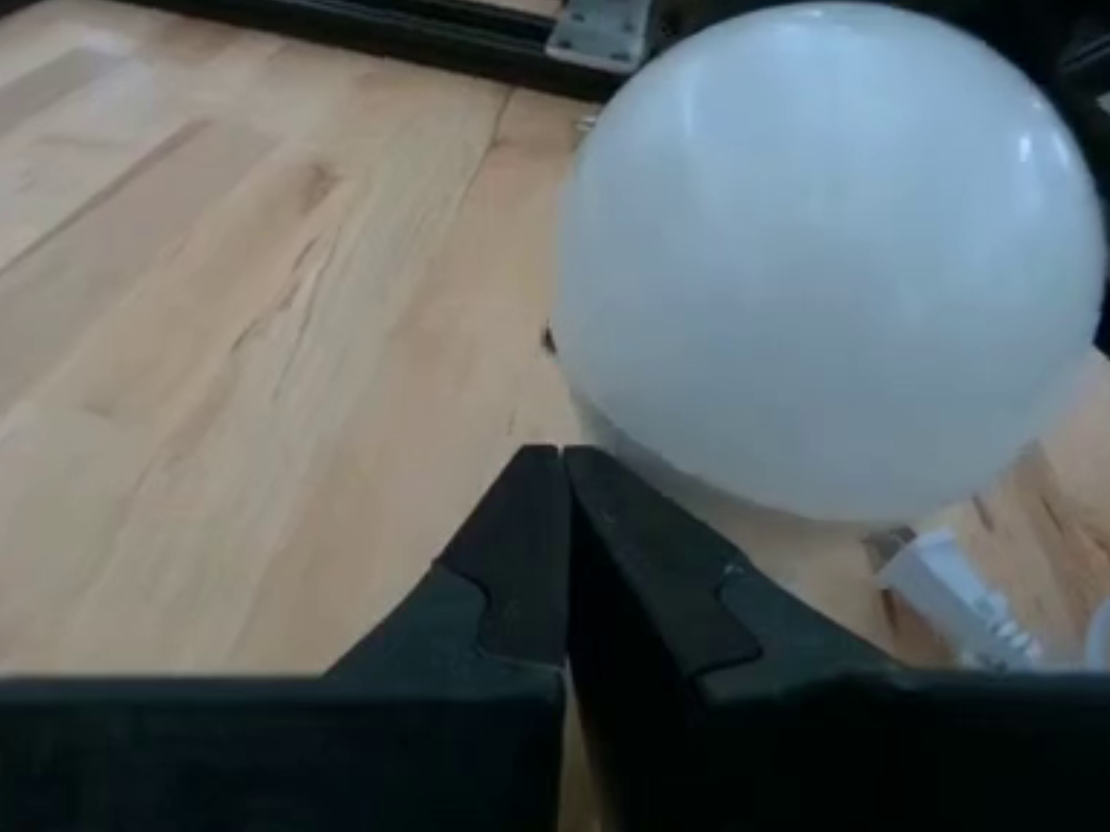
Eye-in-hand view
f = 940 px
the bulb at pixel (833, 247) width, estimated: 5.6cm.
